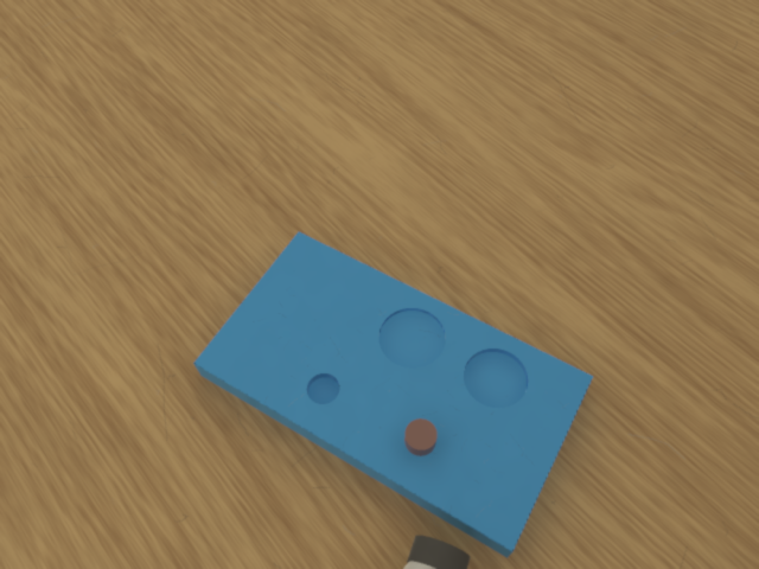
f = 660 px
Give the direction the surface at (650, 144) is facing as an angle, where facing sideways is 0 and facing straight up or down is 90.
90°

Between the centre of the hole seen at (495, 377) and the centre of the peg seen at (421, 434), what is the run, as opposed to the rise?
2.4 inches

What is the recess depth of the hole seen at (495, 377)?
0.2 inches

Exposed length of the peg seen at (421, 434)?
0.4 inches

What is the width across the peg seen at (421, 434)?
0.7 inches

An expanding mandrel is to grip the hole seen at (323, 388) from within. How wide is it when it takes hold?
0.8 inches

